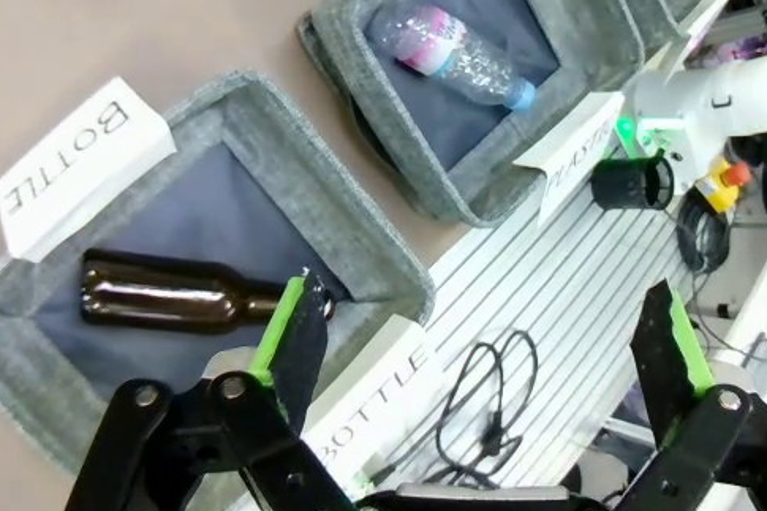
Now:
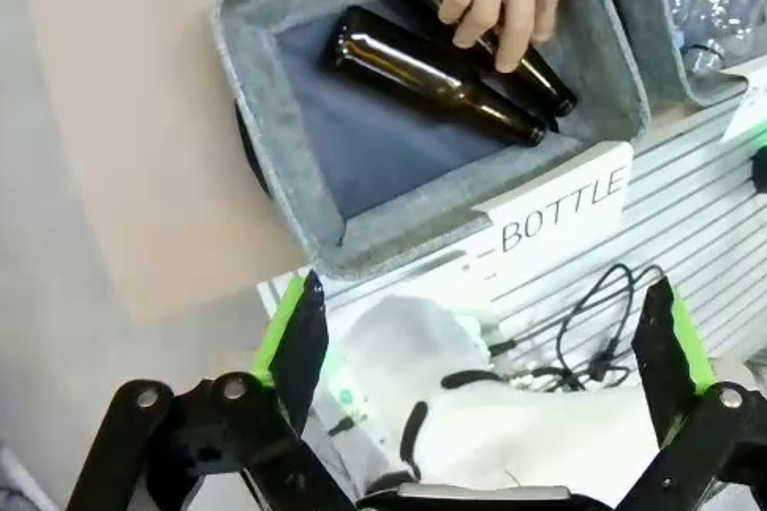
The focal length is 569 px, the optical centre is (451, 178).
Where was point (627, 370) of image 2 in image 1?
[519, 440]
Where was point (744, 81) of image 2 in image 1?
[540, 174]
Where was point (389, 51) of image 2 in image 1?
[136, 290]
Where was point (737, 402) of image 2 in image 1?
on the gripper
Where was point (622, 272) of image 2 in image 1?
[484, 349]
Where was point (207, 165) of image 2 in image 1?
[32, 450]
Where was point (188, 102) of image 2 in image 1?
out of view
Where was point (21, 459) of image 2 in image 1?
out of view
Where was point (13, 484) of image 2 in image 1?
out of view
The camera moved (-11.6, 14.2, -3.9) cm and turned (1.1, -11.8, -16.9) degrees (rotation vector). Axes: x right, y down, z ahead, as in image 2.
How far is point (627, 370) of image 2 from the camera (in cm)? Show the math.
In image 1: (519, 440)
Lens distortion: too large to triangulate
Depth ≈ 75.8 cm
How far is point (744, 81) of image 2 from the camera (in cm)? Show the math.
In image 1: (540, 174)
Lens distortion: too large to triangulate
Depth ≈ 52.5 cm
